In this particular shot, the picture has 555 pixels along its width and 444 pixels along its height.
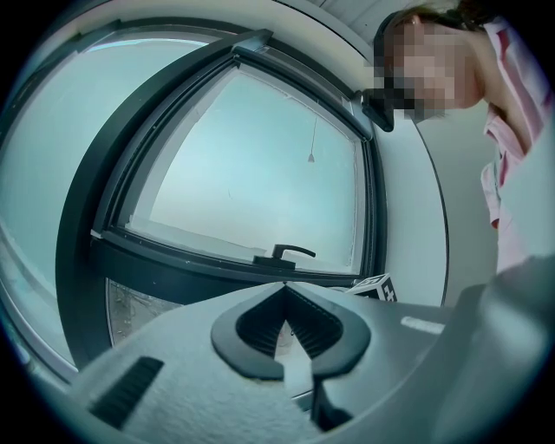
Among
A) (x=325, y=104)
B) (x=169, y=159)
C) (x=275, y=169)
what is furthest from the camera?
(x=325, y=104)

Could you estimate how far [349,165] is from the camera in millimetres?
606

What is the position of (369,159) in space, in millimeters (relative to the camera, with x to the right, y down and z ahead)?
(469, -319, 571)

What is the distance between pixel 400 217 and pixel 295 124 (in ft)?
2.001

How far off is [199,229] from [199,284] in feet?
0.428

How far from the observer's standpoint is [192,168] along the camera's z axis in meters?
0.293

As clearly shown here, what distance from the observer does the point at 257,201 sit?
363 mm

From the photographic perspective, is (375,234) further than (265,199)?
Yes

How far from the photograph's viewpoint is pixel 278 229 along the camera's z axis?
0.381 m

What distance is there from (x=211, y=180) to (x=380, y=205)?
2.197 ft

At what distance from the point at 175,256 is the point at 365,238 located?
637 mm

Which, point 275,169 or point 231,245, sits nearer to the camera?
point 231,245

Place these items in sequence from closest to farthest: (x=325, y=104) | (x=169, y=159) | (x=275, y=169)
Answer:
(x=169, y=159) → (x=275, y=169) → (x=325, y=104)

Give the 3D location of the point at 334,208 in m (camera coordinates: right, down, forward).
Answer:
(0.218, -0.046, 0.504)

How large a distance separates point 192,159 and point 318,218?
1.436ft

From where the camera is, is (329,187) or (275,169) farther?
(329,187)

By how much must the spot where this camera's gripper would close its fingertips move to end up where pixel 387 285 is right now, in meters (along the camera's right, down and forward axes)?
(0.181, 0.063, 0.069)

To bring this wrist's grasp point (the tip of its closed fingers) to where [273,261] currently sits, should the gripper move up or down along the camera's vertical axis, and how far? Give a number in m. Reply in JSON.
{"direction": "down", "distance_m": 0.051}

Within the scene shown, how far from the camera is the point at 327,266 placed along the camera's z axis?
45.3 cm

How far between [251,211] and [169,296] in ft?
0.900

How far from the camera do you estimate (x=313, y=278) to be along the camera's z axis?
34.1 centimetres

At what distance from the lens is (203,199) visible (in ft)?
0.984

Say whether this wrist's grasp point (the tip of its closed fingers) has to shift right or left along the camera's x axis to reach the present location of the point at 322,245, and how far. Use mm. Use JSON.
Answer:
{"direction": "right", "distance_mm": 142}

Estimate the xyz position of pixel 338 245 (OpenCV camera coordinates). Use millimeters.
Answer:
(234, 104, 494)

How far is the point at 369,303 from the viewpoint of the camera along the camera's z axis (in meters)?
0.064

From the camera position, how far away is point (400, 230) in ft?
1.488

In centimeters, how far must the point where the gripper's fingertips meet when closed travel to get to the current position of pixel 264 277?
18.3
